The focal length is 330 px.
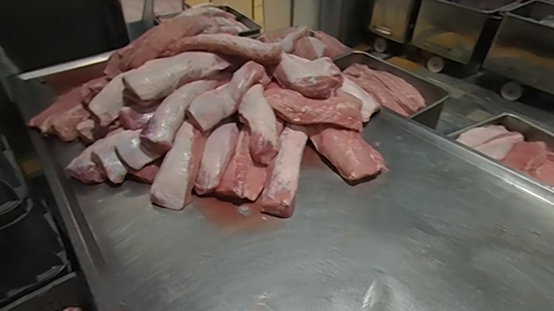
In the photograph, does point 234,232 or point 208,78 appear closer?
point 234,232

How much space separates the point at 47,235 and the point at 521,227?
1207mm

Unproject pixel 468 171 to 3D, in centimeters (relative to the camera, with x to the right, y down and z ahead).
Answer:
(60.2, 4.9, 105.3)

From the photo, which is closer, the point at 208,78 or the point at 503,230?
the point at 503,230

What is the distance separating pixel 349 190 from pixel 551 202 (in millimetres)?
567

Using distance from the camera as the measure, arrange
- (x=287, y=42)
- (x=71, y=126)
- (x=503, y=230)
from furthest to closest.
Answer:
(x=287, y=42)
(x=71, y=126)
(x=503, y=230)

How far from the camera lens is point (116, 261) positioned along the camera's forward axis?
785 millimetres

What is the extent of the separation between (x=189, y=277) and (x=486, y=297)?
0.668 meters

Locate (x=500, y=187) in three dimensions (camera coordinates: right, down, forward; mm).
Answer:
(664, 95, 997)

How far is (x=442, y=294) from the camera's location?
743 mm

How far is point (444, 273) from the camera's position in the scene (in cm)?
78.6

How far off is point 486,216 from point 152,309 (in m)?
0.876

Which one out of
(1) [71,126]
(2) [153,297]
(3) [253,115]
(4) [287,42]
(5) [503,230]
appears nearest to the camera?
(2) [153,297]

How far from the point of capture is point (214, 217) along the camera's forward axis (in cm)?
91.8

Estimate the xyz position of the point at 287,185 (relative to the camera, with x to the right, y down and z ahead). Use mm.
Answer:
(31, 85, 954)

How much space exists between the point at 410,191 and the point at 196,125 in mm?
672

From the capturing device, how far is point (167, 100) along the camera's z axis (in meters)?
1.071

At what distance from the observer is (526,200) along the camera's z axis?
3.121ft

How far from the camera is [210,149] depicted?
101.9 centimetres

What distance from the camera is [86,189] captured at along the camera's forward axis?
99.8cm

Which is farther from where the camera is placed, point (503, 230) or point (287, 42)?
point (287, 42)

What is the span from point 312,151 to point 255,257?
1.492ft

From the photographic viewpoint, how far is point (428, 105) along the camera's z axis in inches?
63.19
